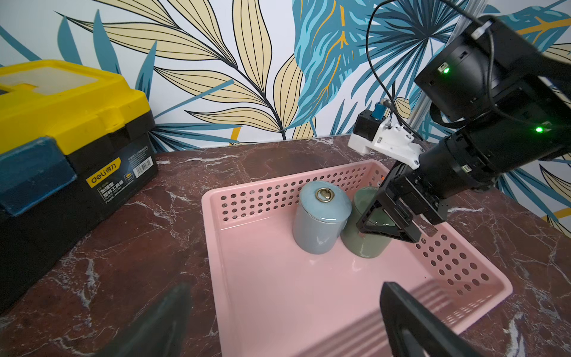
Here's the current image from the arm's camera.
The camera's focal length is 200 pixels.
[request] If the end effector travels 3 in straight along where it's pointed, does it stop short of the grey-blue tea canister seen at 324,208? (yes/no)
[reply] yes
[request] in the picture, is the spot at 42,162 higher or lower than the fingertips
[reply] higher
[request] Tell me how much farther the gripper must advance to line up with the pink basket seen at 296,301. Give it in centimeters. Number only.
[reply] 11.2
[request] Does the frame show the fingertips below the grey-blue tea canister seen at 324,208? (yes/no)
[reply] yes
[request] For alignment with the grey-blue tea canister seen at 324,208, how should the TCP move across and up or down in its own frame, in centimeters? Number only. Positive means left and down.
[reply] -5.5, 7.6
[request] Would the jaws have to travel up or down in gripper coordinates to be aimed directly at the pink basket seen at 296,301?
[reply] down
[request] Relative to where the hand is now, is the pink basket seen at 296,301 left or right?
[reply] right
